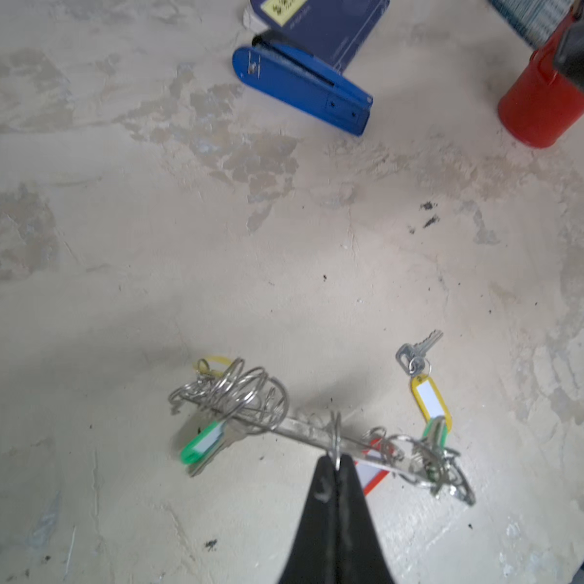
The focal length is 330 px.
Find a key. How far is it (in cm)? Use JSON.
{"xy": [411, 354], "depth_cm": 29.3}
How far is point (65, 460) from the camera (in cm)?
21.4
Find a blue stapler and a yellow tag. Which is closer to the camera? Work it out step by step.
Blue stapler: pixel (275, 65), depth ≈ 34.4 cm
Yellow tag: pixel (425, 390), depth ≈ 28.1 cm
Comparison: 28.1 < 34.4
Closer: yellow tag
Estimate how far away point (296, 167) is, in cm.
33.9
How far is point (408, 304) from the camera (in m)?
0.310
